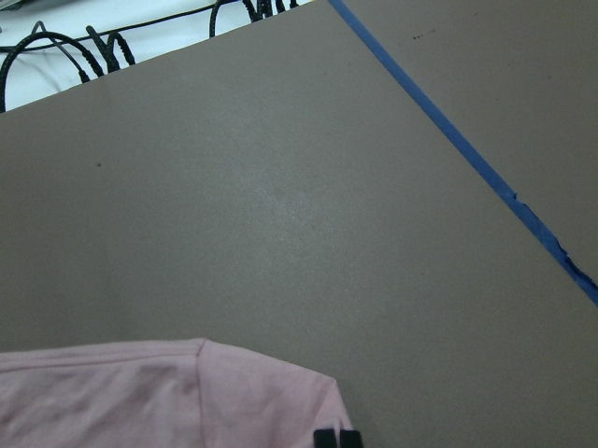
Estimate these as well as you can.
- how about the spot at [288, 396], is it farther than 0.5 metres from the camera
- No
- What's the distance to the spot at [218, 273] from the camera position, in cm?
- 24.2 centimetres
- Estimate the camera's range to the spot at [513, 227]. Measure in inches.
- 10.0 inches
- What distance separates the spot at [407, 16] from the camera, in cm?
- 34.9 centimetres
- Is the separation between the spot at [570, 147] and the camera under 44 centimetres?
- Yes
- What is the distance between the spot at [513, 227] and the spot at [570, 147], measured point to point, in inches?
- 3.0 inches
